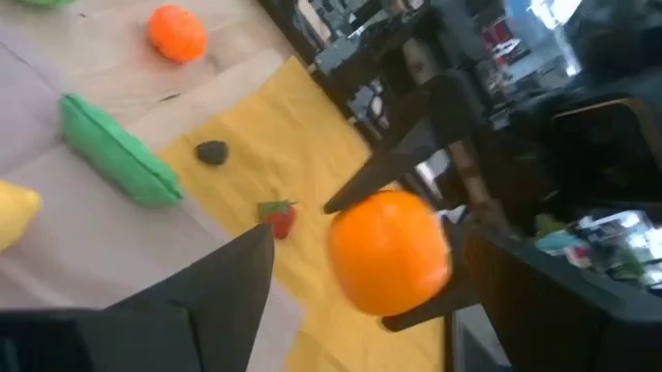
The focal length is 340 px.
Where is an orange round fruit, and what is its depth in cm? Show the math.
Location: (389, 256)
Opposite edges: (364, 202), (416, 306)
Size in the image = sqrt((416 - 364)**2 + (306 - 202)**2) = 116 px
True size ~ 4.8 cm
Distance from the camera = focal length * true size / size in the image = 340 * 4.8 / 116 = 14.1 cm
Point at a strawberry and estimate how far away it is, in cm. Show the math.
Location: (276, 211)
Opposite edges: (277, 202), (277, 238)
Size in the image = 238 - 202 = 36 px
True size ~ 3.5 cm
Distance from the camera = focal length * true size / size in the image = 340 * 3.5 / 36 = 33.1 cm
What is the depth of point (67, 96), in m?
0.208
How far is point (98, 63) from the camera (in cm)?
26.6
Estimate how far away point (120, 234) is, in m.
0.224
